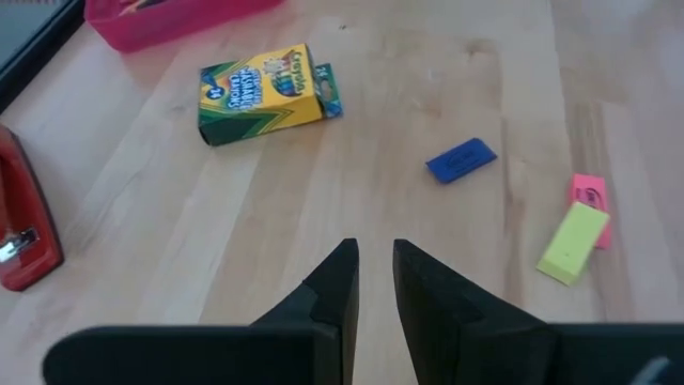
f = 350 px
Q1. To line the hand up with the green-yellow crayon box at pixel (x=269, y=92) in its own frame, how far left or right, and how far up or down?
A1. In the gripper frame, pointing the fingers straight at the green-yellow crayon box at pixel (x=269, y=92) calls for a shift of 2.8 inches left and 1.5 inches up.

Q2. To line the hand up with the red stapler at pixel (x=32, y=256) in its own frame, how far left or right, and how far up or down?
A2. To center the red stapler at pixel (x=32, y=256) on the tool axis, the gripper moves 9.3 inches left and 2.7 inches down.

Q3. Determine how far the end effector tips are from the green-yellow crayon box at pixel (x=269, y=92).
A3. The distance from the fingertips to the green-yellow crayon box at pixel (x=269, y=92) is 8.4 inches.

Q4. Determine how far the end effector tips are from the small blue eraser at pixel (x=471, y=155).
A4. The distance from the fingertips to the small blue eraser at pixel (x=471, y=155) is 6.7 inches.

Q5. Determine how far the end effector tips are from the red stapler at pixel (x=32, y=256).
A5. The distance from the fingertips to the red stapler at pixel (x=32, y=256) is 10.7 inches.

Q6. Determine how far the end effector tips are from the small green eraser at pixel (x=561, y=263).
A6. The distance from the fingertips to the small green eraser at pixel (x=561, y=263) is 5.9 inches.

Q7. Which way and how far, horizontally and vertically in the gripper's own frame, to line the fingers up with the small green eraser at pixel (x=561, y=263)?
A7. To center the small green eraser at pixel (x=561, y=263) on the tool axis, the gripper moves 4.6 inches right and 2.0 inches down.

